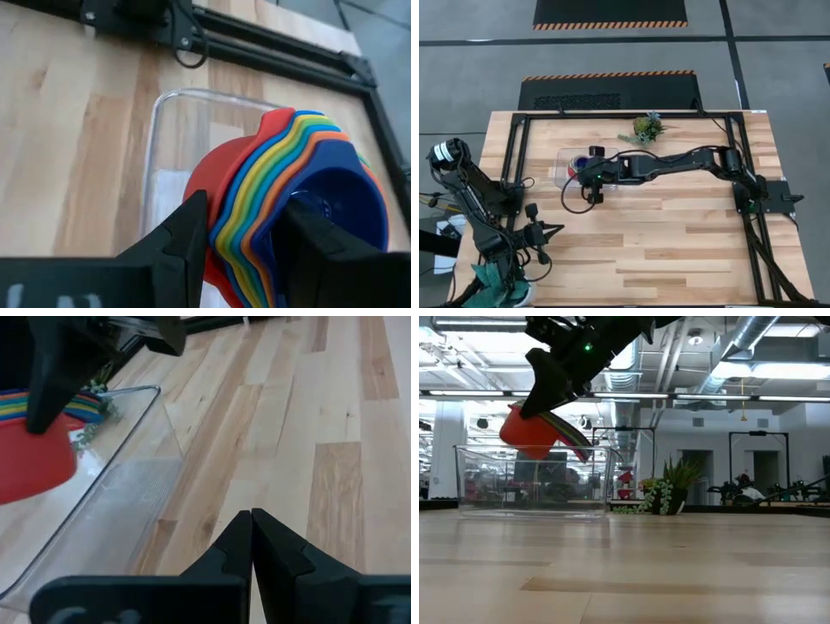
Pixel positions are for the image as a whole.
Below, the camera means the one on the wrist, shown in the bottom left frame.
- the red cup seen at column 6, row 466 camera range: 18.5 cm
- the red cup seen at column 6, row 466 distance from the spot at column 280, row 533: 18.4 cm
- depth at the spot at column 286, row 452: 30.7 cm
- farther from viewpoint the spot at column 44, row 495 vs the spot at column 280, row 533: the spot at column 44, row 495
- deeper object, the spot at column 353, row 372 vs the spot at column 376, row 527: the spot at column 353, row 372
